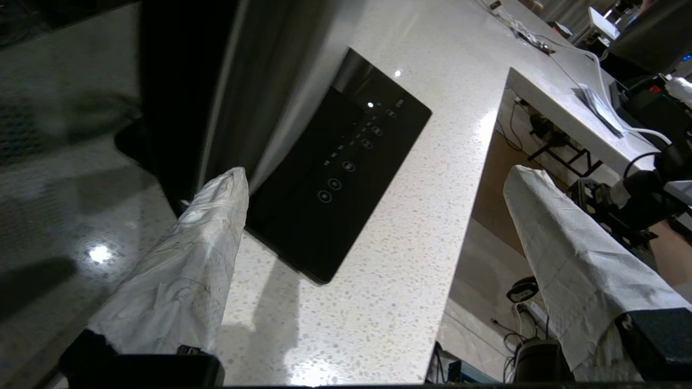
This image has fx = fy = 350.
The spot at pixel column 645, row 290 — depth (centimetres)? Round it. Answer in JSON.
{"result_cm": 7}

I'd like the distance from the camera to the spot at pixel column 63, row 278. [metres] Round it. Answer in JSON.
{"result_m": 0.19}

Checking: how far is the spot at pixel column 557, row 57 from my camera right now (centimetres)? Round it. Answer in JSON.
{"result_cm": 90}

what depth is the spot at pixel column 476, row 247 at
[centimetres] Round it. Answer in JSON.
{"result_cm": 159}

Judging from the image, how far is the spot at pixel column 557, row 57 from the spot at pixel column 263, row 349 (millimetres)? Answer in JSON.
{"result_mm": 1002}

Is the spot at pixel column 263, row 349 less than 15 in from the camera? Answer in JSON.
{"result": true}

